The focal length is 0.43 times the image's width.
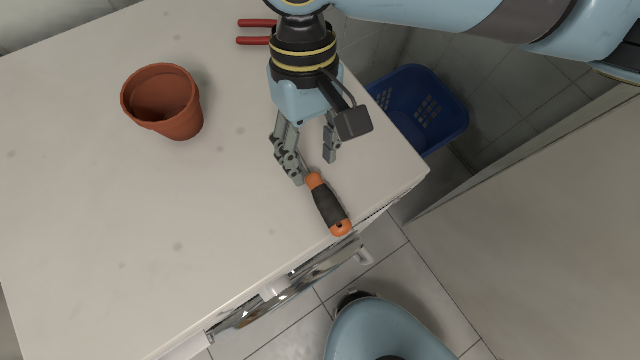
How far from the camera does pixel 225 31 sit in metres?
0.528

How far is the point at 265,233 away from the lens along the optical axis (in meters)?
0.410

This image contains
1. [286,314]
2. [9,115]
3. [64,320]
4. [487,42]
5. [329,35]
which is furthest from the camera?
[286,314]

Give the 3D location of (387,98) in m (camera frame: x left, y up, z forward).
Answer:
(-0.321, 0.388, 1.357)

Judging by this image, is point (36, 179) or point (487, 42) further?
point (487, 42)

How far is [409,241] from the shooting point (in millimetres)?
1261

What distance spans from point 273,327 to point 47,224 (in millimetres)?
918

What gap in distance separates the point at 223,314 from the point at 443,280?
3.114 feet

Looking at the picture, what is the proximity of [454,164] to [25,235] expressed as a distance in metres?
1.464

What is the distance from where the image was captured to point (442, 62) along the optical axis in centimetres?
120.0

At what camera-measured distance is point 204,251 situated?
40.0cm

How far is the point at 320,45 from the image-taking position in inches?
9.84

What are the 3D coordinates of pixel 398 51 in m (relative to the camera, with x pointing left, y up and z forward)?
(-0.377, 0.617, 1.369)

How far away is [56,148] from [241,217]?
1.025ft

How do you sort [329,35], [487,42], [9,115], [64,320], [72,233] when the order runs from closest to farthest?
[329,35]
[64,320]
[72,233]
[9,115]
[487,42]

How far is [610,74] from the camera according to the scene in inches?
10.04

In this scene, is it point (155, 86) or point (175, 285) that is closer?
point (175, 285)

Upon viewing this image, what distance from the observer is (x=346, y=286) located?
1191 mm

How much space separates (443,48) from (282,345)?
4.420ft

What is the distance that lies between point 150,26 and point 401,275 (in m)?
1.175

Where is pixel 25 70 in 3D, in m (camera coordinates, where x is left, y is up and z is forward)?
(0.502, 0.187, 0.486)

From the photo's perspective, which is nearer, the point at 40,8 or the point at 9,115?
the point at 9,115

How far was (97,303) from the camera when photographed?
374mm
